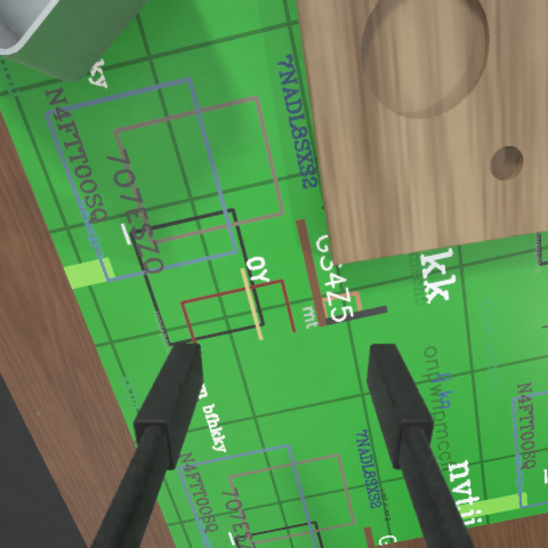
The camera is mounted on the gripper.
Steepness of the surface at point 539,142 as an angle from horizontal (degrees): 0 degrees
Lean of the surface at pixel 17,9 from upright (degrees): 90 degrees
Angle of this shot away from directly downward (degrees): 16 degrees
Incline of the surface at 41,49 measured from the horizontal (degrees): 90 degrees
